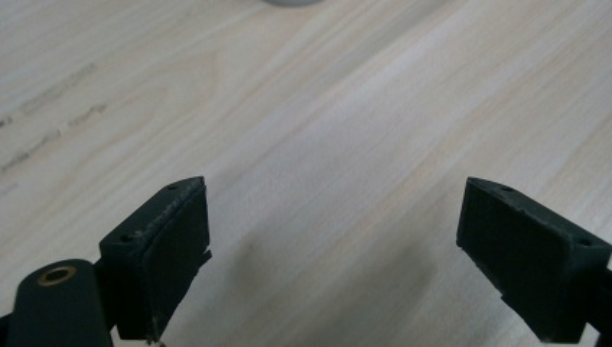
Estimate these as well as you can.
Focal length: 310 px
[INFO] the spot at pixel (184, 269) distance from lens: 78 mm
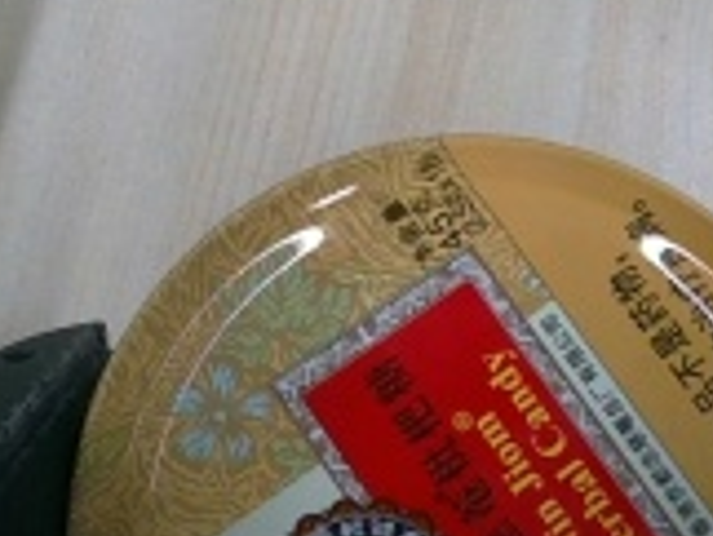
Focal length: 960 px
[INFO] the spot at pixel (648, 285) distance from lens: 79 mm
